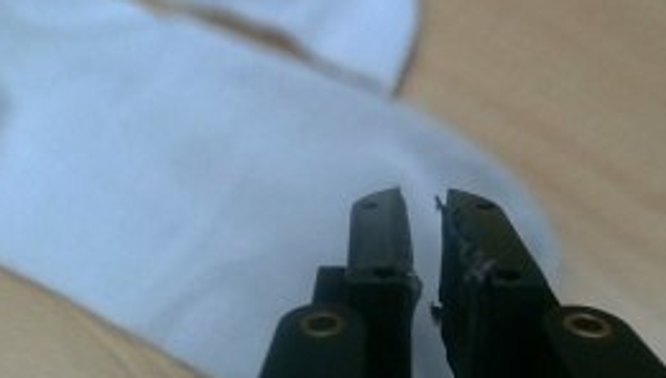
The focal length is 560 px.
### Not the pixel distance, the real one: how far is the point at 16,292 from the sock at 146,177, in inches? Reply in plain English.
1.6 in

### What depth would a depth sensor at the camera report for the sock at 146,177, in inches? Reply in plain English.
It's about 5.7 in away.

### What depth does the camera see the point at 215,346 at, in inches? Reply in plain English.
Approximately 5.1 in.

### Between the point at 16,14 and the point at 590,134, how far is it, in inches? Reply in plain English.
Somewhere around 6.7 in.

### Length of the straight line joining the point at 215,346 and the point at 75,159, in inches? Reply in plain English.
Just about 2.4 in.

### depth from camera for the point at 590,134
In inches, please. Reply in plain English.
The camera is 6.2 in from the point at 590,134.

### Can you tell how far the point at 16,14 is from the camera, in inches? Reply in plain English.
I'd say 6.6 in.

